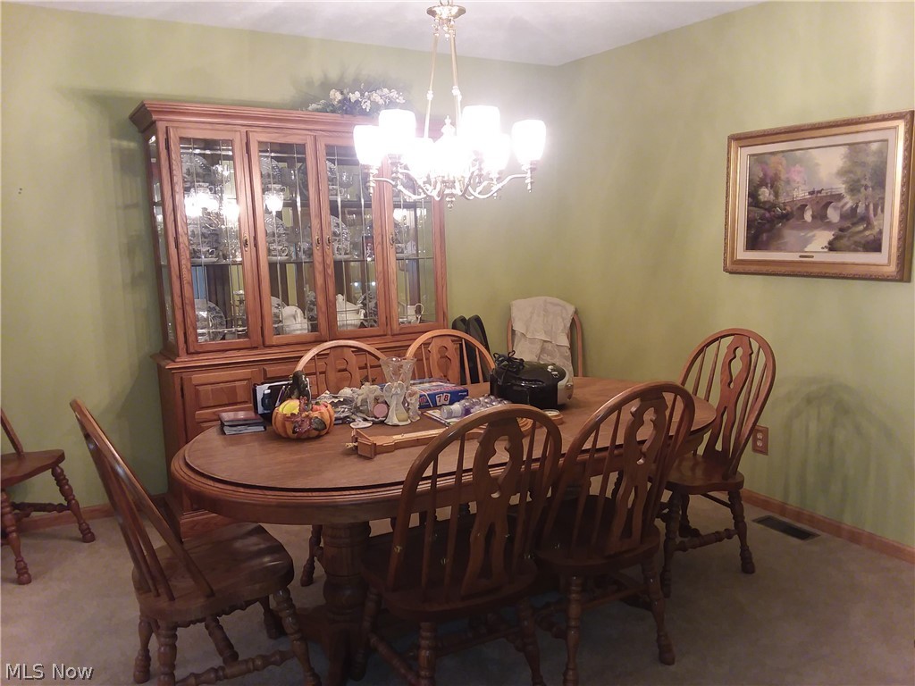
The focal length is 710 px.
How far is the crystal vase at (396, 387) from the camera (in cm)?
252.7
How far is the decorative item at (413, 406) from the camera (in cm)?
252.6
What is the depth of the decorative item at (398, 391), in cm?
252.7
